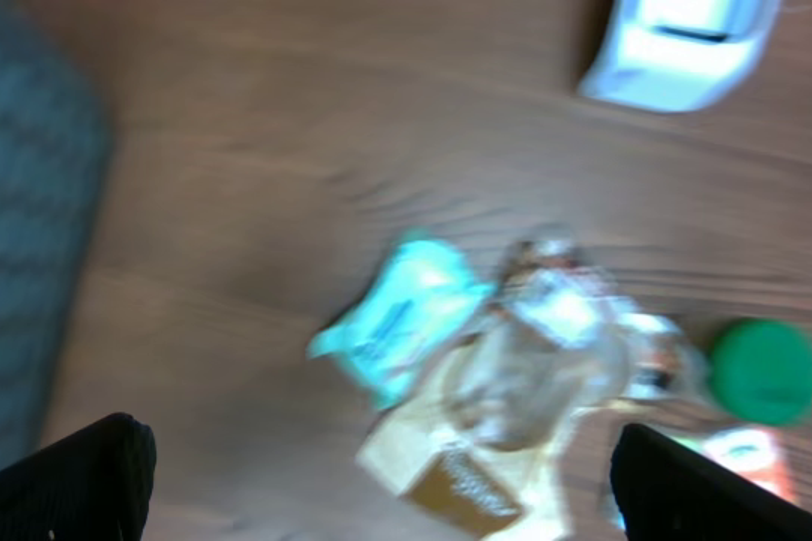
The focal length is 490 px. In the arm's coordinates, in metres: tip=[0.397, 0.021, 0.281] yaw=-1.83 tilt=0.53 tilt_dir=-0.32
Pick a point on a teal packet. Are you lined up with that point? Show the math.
Teal packet: pixel (418, 305)
Going straight down, the gripper lands at: (364, 344)
Gap right in the picture ≈ 0.039 m
Gap up in the picture ≈ 0.029 m
Picture right, in the arm's axes = (cos(yaw), sin(yaw)) = (cos(-1.83), sin(-1.83)) = (-0.256, -0.967)
Picture up, in the arm's axes = (-sin(yaw), cos(yaw)) = (0.967, -0.256)
Move = gap right * picture right + gap up * picture up = 0.039 * (-0.256, -0.967) + 0.029 * (0.967, -0.256) = (0.018, -0.045) m
New position = tip + move = (0.397, 0.021) + (0.018, -0.045) = (0.415, -0.024) m
Distance to move = sqrt(0.018^2 + (-0.045)^2) = 0.048 m
Lined up (within 0.02 m)? 0.048 >= 0.02, so no
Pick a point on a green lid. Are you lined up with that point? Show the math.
Green lid: pixel (766, 365)
Going straight down, the gripper lands at: (364, 344)
Gap right in the picture ≈ 0.249 m
Gap up in the picture ≈ -0.006 m
Picture right, in the arm's axes = (cos(yaw), sin(yaw)) = (cos(-1.83), sin(-1.83)) = (-0.256, -0.967)
Picture up, in the arm's axes = (-sin(yaw), cos(yaw)) = (0.967, -0.256)
Move = gap right * picture right + gap up * picture up = 0.249 * (-0.256, -0.967) + (-0.006) * (0.967, -0.256) = (-0.070, -0.239) m
New position = tip + move = (0.397, 0.021) + (-0.070, -0.239) = (0.327, -0.218) m
Distance to move = sqrt((-0.070)^2 + (-0.239)^2) = 0.249 m
Lined up (within 0.02 m)? 0.249 >= 0.02, so no
